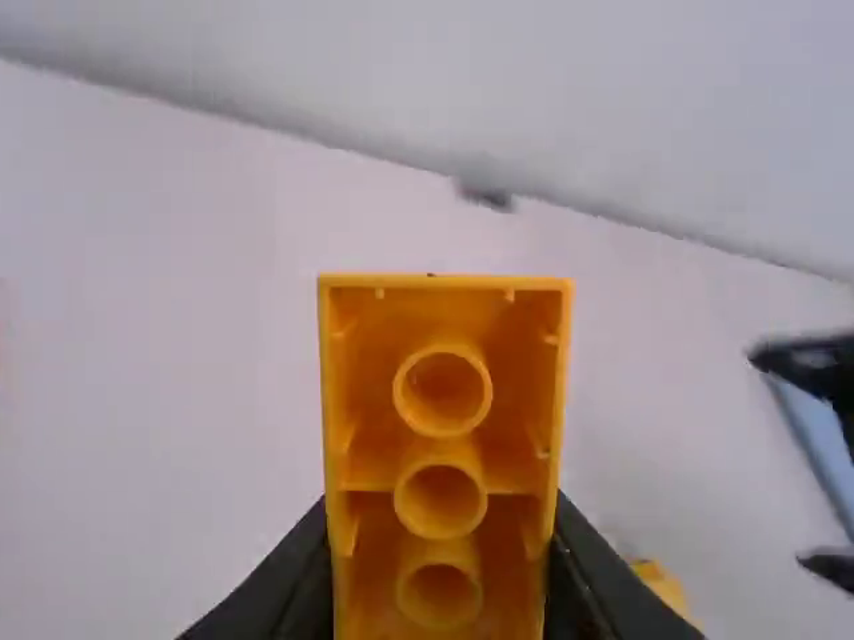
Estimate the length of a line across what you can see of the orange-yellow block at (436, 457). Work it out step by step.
Real size ≈ 3.3 cm
Endpoints: (324, 457), (558, 457)
Size in the image = 558 - 324 = 234 px
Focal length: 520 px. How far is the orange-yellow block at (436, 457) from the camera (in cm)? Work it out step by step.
Distance from the camera = focal length × real size / size in the image = 520 × 3.3 / 234 = 7.3 cm
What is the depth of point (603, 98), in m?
0.505
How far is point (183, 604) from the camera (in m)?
0.247
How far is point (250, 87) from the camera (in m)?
0.424
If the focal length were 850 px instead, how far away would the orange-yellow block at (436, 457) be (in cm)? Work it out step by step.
Distance from the camera = focal length × real size / size in the image = 850 × 3.3 / 234 = 12.0 cm
